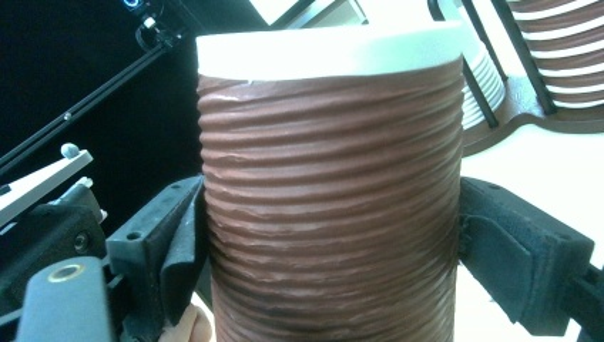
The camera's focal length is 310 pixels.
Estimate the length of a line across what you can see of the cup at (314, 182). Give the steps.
Real size ≈ 6.1 cm
Edge pixels: (205, 182), (459, 182)
Size in the image = 459 − 205 = 254 px
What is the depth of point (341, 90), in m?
0.056
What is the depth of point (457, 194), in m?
0.078
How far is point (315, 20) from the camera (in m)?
1.575
